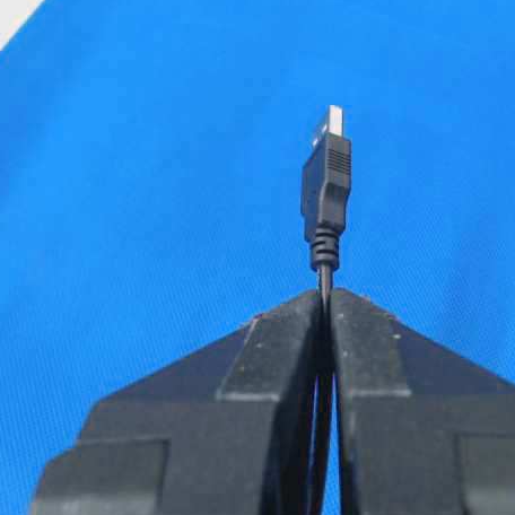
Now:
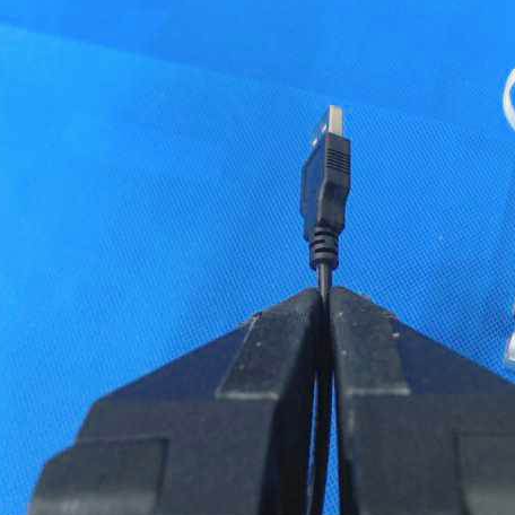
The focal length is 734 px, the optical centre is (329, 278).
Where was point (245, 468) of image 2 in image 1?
on the gripper
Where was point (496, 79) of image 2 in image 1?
out of view
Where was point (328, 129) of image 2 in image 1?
moved
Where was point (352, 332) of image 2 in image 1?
on the gripper
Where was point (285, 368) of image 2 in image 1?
on the gripper
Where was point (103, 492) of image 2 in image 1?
on the gripper
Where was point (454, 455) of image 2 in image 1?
on the gripper
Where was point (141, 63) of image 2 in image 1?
out of view
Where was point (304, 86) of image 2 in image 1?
out of view
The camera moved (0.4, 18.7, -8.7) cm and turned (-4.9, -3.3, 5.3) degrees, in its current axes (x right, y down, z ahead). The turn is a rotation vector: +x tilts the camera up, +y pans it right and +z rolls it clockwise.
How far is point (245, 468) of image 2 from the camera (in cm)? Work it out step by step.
In image 1: it moves with the camera, so can't triangulate
Depth: about 6.9 cm
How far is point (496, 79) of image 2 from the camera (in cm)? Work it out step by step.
In image 1: out of view, so can't triangulate
Depth: about 27.7 cm
